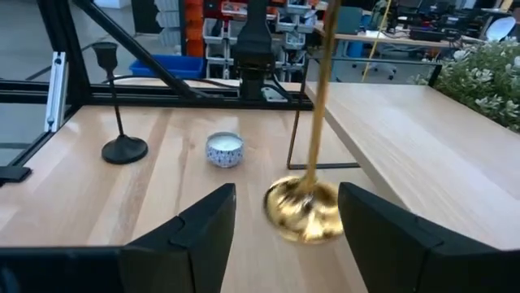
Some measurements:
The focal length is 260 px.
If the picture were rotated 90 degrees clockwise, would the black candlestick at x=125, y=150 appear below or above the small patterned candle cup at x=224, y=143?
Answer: above
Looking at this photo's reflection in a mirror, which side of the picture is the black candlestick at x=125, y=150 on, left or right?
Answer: right
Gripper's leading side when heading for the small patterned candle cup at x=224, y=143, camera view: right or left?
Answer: left
